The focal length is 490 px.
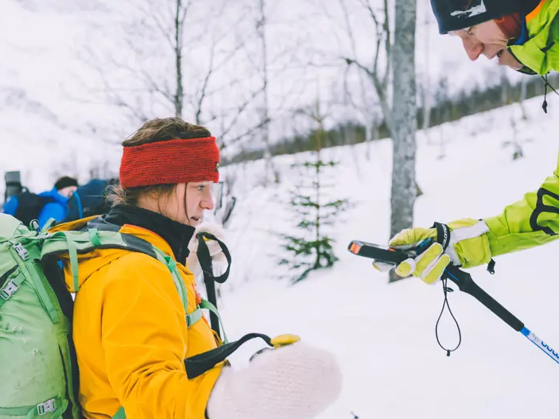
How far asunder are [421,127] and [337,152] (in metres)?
8.63

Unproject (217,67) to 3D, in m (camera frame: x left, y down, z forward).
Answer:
(1.19, -2.70, 9.31)

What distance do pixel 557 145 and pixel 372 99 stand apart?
16289mm

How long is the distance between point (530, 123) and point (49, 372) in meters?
20.8

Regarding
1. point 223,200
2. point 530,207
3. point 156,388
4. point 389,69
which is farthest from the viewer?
point 389,69

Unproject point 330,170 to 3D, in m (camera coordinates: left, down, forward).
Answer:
(-2.10, -1.60, 20.36)

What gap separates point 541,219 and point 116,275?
1837mm

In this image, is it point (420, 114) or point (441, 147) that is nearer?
point (441, 147)

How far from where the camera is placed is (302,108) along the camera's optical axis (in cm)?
1358

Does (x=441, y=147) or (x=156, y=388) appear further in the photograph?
(x=441, y=147)

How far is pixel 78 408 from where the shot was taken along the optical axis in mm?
1412

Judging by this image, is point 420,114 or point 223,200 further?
point 420,114

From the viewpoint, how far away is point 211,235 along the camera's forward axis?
2346mm

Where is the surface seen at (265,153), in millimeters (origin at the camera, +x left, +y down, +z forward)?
(533, -2160, 18792)

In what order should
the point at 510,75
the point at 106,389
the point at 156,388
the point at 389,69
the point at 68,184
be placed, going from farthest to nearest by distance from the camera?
the point at 510,75 > the point at 389,69 > the point at 68,184 > the point at 106,389 > the point at 156,388

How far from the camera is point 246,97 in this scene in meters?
9.87

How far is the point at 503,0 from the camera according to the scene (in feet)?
5.55

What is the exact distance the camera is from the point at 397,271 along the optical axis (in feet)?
7.36

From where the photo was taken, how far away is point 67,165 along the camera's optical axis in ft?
96.1

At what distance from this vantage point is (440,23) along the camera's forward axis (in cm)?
189

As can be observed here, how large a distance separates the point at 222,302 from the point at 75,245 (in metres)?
8.38

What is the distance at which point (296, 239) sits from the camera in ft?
32.9

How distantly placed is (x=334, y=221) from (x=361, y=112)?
18.4 meters
